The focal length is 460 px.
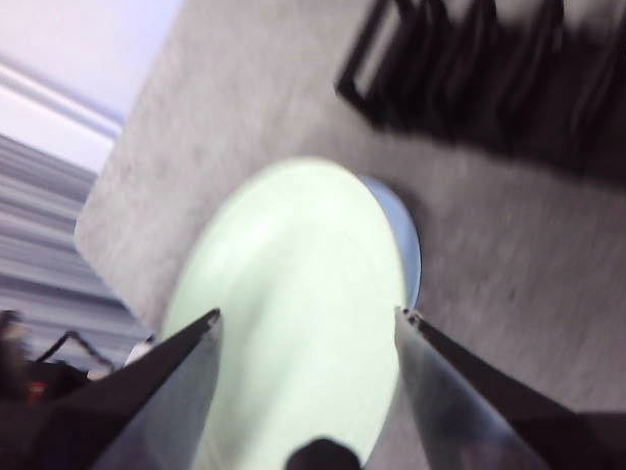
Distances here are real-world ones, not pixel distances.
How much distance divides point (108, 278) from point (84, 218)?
18.1 centimetres

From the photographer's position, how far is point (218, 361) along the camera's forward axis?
4.79 inches

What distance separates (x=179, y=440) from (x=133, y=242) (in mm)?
691

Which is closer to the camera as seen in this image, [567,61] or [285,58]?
[567,61]

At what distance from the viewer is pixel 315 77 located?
23.28 inches

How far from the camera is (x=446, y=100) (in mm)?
405

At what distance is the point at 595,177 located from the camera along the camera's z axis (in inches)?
13.74

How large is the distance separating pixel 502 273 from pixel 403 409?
5.62 inches

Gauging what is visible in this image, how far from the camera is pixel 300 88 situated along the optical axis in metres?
0.602

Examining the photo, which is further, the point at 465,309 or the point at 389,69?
the point at 389,69

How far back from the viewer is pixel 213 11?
0.787m

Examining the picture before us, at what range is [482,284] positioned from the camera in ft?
1.273

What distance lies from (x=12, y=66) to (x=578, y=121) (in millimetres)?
1217

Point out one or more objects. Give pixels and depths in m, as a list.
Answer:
- rack [493,71]: 0.422 m

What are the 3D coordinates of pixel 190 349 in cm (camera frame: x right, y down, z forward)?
(-2.7, 2.5, 10.2)

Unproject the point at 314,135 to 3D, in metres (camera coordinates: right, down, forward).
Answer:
(0.001, -0.122, 0.563)

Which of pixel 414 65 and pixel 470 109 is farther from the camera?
pixel 414 65

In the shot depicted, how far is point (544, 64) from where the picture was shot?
391mm
